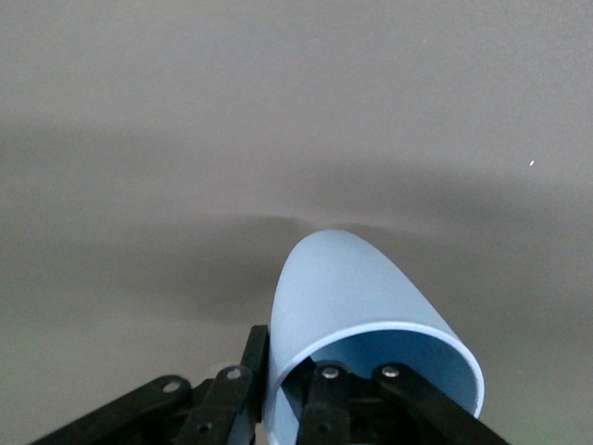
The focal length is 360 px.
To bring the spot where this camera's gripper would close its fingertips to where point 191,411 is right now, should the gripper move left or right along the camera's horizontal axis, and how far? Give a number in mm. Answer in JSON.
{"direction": "left", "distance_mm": 20}

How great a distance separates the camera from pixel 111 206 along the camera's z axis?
0.817ft

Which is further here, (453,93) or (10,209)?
(10,209)

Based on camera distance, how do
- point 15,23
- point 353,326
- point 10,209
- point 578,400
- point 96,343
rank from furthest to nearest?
point 578,400
point 96,343
point 10,209
point 15,23
point 353,326

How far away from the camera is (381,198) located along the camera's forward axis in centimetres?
25.2

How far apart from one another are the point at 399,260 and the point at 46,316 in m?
0.282

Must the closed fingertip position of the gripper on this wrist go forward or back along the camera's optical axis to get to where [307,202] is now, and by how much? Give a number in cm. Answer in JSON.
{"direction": "forward", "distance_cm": 8.7}

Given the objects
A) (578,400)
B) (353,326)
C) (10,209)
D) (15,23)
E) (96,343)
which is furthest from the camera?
(578,400)

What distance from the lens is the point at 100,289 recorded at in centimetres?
27.6

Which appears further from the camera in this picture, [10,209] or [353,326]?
[10,209]

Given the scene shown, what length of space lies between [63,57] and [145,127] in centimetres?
5.8

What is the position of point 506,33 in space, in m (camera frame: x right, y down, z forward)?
(0.123, -0.114, 0.211)

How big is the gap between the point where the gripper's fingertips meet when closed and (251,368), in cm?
4.1

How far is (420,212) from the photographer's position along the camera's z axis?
10.11 inches

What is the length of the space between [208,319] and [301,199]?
0.127 meters

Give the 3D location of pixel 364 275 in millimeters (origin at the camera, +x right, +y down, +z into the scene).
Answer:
(27, 20, 147)

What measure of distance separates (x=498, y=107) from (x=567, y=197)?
0.089 m

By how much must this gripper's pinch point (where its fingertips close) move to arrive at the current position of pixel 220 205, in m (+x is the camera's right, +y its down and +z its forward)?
(-0.044, -0.077, 0.087)

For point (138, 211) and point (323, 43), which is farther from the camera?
point (138, 211)

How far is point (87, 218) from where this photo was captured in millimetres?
252

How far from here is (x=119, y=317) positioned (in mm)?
288

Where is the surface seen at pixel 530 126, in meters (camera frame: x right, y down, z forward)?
(0.152, -0.066, 0.233)

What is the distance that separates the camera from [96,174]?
0.239 m

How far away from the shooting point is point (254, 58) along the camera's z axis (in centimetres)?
21.4

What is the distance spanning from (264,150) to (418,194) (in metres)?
0.110

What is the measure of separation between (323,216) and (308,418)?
176 mm

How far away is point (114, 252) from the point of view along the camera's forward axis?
26.4cm
